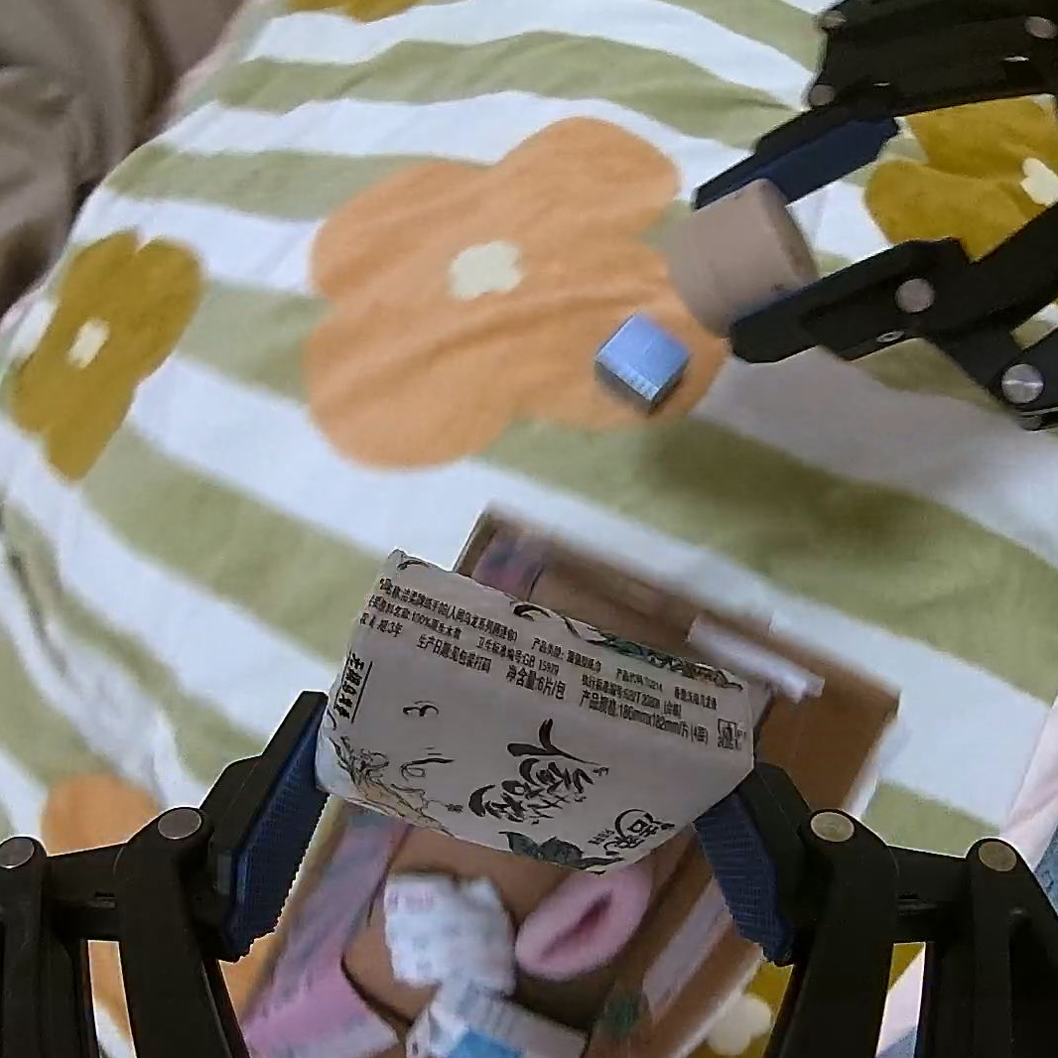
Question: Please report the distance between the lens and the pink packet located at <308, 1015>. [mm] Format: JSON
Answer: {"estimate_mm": 261}

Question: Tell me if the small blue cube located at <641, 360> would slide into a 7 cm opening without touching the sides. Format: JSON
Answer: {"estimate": true}

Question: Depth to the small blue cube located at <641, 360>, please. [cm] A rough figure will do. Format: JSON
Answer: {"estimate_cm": 30}

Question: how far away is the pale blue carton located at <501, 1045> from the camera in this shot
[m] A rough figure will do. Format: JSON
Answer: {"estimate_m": 0.26}

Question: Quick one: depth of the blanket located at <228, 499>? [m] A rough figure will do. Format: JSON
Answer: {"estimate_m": 0.39}

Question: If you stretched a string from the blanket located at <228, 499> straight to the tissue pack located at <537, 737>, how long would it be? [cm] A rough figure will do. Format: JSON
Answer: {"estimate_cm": 37}

